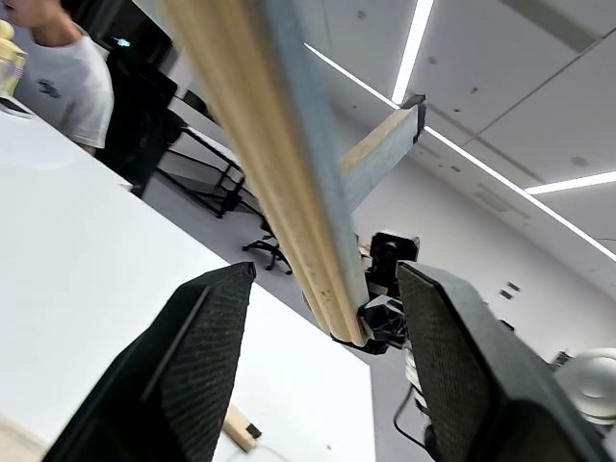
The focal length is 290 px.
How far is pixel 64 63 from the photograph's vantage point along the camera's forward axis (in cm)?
84.5

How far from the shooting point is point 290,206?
4.32 inches

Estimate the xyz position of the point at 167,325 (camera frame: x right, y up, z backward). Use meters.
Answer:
(-0.031, -0.016, -0.061)

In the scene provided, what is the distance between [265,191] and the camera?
109mm

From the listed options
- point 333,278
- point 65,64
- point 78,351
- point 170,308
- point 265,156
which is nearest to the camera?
point 170,308

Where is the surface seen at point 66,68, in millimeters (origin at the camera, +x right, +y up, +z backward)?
(-738, 532, -850)

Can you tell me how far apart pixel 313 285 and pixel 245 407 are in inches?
11.88

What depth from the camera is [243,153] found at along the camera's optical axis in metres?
0.100

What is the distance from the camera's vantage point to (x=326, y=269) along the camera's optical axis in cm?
13.4

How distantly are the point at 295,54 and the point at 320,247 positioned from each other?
2.69 inches

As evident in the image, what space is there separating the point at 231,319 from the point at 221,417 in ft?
0.080

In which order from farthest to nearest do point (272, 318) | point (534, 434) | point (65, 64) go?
point (65, 64), point (272, 318), point (534, 434)

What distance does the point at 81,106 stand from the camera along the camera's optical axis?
885mm

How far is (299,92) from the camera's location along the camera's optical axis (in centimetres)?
8.4

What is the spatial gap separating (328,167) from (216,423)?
83 mm

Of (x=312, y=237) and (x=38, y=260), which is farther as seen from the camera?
(x=38, y=260)

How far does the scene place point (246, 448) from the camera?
318 millimetres

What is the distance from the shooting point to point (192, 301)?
0.219 feet

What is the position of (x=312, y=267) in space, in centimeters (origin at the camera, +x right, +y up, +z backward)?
(-0.2, -0.8, -13.5)

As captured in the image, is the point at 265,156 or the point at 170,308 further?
the point at 265,156

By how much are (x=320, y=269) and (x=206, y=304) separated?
0.072m

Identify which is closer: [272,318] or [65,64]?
[272,318]

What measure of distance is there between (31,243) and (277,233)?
1.470 ft
